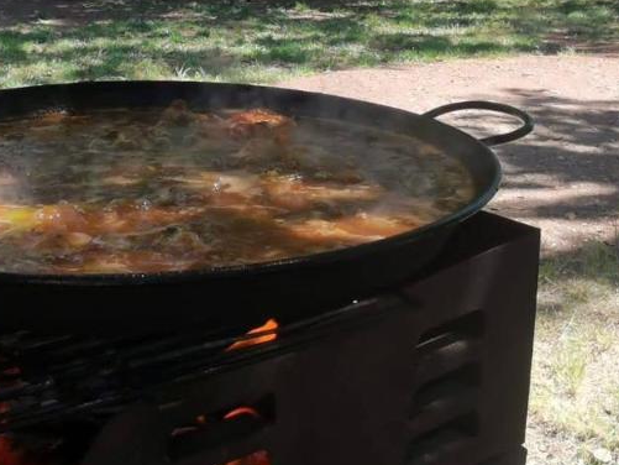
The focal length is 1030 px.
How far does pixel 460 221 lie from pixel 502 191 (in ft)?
11.0

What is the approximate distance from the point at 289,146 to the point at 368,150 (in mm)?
179

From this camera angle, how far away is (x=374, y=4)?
1168cm

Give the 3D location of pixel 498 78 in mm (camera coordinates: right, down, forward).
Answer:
(1374, -1128, 7559)

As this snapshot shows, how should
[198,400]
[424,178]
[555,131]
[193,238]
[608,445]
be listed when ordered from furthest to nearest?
[555,131] > [608,445] > [424,178] > [193,238] > [198,400]

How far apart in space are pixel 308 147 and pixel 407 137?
234 mm

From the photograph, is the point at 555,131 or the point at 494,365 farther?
the point at 555,131

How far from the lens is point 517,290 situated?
77.6 inches

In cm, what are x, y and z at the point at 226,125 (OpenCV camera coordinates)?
(-20, -25, 241)

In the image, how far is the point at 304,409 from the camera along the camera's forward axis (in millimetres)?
1666

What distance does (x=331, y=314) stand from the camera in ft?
5.64

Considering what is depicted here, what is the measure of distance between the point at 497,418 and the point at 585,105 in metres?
5.13

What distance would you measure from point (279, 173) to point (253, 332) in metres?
0.53

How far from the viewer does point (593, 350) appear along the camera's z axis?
344 centimetres

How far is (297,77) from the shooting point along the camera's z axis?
7.19 meters

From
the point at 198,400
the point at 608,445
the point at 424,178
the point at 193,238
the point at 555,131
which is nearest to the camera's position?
the point at 198,400

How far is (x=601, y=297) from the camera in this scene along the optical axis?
12.6 feet

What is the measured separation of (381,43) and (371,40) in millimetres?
226

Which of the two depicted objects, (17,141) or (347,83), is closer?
(17,141)

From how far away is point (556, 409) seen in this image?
123 inches

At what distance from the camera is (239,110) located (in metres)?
2.52

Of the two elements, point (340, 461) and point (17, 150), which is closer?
point (340, 461)

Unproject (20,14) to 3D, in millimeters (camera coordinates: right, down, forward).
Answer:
(-2836, -2137, 9861)
